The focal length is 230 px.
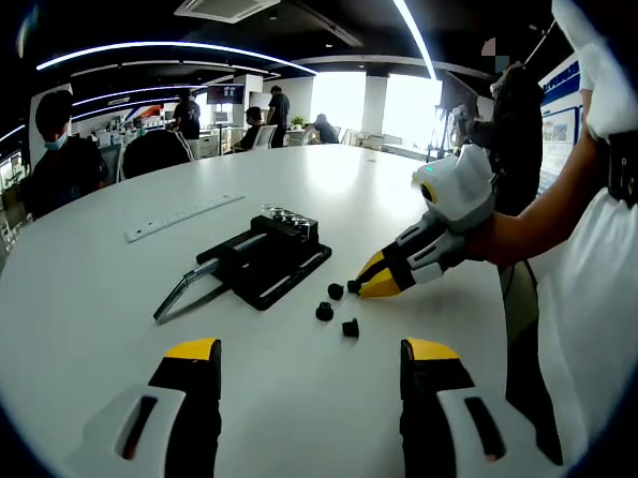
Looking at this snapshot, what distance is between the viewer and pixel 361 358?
0.189 m

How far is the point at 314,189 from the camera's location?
25.10 inches

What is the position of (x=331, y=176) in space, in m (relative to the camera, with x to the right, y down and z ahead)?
(0.047, -0.230, 0.804)

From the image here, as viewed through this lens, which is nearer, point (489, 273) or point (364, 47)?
point (489, 273)

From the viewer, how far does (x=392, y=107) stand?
4204 millimetres

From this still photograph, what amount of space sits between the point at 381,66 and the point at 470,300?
5.559 metres

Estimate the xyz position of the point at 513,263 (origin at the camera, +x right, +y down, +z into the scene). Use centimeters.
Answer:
(23.0, 2.9, 19.2)

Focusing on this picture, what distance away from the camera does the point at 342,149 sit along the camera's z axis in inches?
62.61

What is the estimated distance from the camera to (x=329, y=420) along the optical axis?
5.27 inches

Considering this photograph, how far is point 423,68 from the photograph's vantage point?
342.5cm

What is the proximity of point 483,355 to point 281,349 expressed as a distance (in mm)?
222

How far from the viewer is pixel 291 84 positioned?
5220 mm

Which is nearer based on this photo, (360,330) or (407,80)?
(360,330)

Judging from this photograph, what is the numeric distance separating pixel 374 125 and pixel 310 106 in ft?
6.194

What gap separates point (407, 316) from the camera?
0.781 feet

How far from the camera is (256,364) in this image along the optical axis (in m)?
0.175

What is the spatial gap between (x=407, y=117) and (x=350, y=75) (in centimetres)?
180.9

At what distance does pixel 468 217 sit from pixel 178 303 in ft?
1.089

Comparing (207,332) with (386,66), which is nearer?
(207,332)

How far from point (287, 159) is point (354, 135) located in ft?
13.840

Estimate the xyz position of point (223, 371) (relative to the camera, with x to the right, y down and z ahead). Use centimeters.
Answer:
(-8.5, 11.8, 16.3)

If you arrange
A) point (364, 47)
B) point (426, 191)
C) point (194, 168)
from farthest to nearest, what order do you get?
point (364, 47) > point (194, 168) > point (426, 191)

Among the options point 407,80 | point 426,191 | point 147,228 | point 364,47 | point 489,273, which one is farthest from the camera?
point 407,80
